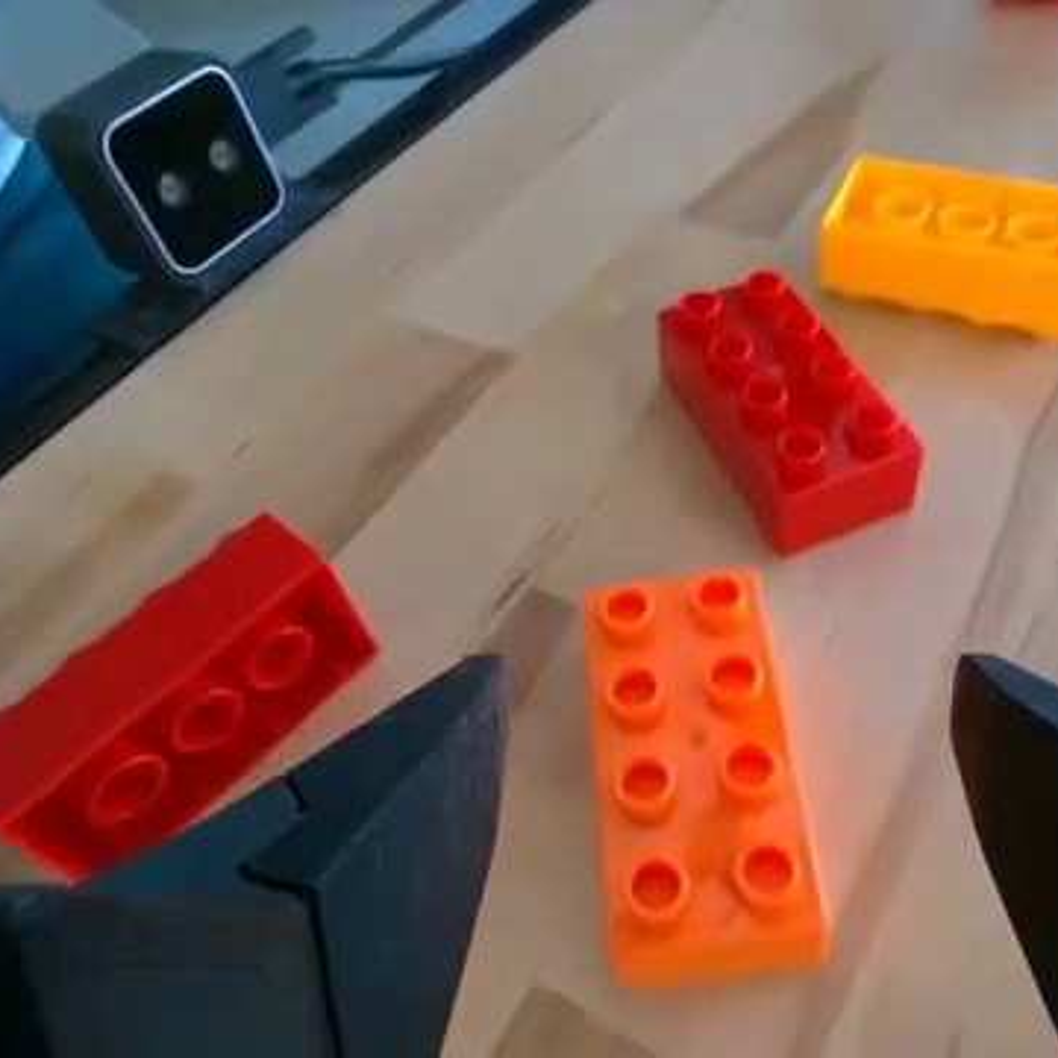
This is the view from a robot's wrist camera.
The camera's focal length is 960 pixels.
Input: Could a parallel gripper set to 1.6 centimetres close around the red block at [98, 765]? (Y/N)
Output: N.
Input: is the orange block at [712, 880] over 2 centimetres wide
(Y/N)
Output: Y.
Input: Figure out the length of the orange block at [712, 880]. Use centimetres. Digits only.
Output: 6.6
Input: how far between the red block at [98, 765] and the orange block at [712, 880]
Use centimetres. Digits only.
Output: 9.9
